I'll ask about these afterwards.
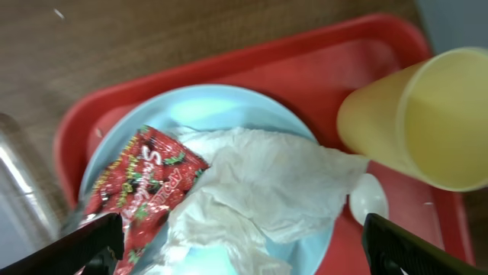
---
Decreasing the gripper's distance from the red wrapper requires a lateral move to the left.
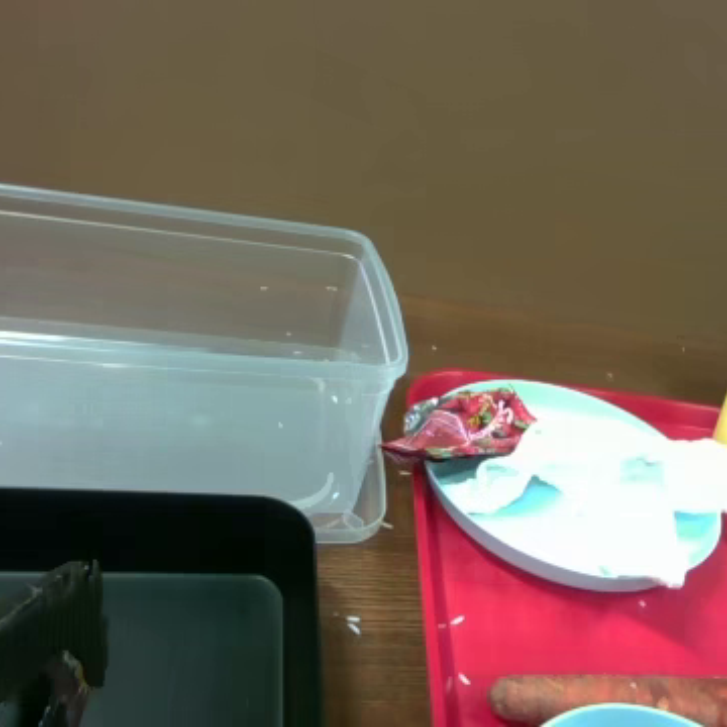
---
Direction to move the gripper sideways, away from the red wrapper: left.
